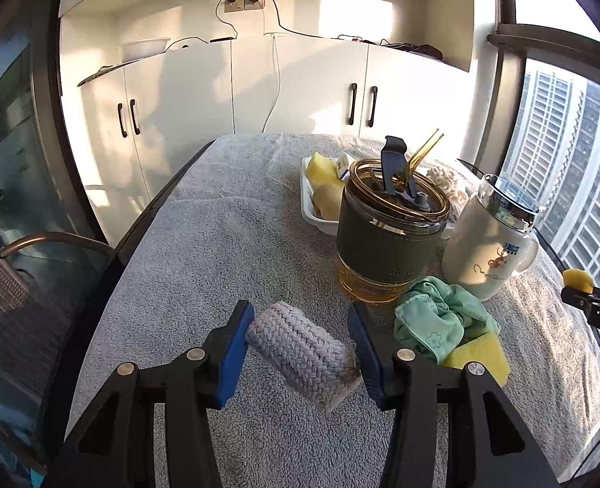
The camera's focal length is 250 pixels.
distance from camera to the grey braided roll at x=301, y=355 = 4 inches.
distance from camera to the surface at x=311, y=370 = 3 inches.
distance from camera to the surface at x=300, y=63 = 22 inches.
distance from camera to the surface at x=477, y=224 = 8 inches.
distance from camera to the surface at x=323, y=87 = 24 inches.
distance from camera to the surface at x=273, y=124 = 27 inches.
